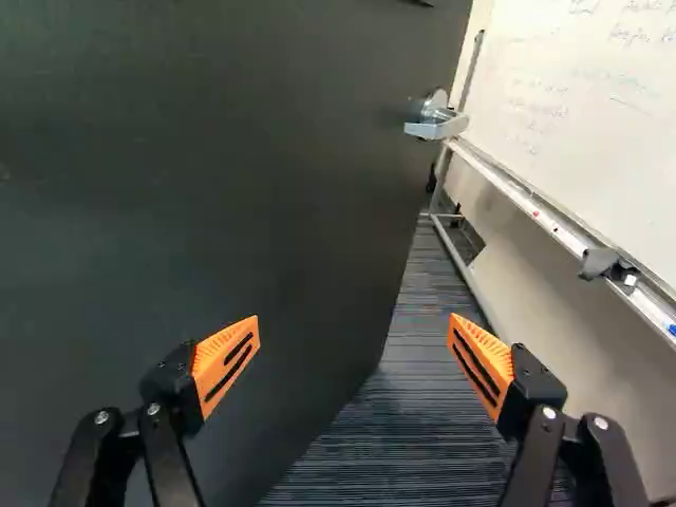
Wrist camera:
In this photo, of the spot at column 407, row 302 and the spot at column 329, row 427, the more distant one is the spot at column 407, row 302.
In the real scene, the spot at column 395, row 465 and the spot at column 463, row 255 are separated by 141 cm, point to point.
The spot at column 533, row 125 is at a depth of 100 cm.
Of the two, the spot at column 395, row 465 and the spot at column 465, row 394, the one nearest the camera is the spot at column 395, row 465.
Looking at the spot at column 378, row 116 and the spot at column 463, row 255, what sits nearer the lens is the spot at column 378, row 116.
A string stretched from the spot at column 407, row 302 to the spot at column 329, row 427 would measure 76 cm.
